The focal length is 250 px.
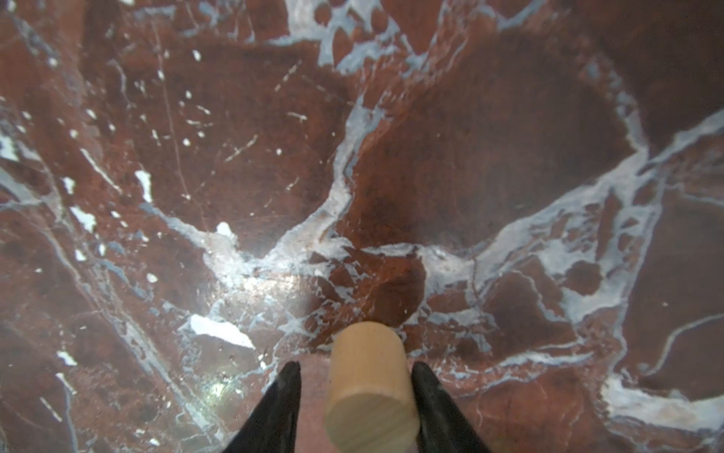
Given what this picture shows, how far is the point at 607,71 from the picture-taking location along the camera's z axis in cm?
7.3

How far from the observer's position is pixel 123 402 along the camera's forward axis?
0.395ft

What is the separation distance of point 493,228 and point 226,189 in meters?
0.092

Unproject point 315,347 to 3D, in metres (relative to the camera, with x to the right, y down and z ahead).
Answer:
(-0.016, 0.046, 0.106)

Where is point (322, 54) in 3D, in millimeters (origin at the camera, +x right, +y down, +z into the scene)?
(-9, -47, 74)

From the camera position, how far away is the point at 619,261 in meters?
0.090

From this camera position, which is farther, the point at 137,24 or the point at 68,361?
the point at 68,361

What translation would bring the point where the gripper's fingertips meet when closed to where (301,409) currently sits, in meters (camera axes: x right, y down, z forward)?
(-0.022, 0.027, 0.023)

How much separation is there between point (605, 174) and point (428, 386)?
8.4cm

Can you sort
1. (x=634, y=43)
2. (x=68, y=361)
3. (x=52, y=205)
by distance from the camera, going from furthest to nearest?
(x=68, y=361) → (x=52, y=205) → (x=634, y=43)

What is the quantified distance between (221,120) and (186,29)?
2.4 cm

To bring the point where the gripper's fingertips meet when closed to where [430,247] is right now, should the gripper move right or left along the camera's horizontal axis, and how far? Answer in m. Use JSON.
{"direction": "right", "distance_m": 0.029}

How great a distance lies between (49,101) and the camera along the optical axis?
0.264 ft

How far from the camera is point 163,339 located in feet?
0.354

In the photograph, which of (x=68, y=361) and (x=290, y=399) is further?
(x=68, y=361)

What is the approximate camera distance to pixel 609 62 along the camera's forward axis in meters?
0.072

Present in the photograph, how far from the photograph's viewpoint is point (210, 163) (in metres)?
0.085

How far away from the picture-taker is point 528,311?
0.097 m

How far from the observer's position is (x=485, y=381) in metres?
0.108

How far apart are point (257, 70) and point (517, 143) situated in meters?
0.082

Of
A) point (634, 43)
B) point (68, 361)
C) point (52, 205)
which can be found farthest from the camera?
point (68, 361)

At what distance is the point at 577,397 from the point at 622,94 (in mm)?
111

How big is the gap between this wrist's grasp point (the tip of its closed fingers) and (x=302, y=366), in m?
0.026

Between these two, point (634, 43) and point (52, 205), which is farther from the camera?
point (52, 205)

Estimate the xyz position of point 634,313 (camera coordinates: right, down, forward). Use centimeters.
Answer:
(10.6, 3.0, 9.6)

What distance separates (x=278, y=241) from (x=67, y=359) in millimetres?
114

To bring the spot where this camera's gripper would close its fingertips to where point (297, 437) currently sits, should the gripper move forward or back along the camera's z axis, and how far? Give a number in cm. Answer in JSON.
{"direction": "forward", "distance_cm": 2.9}
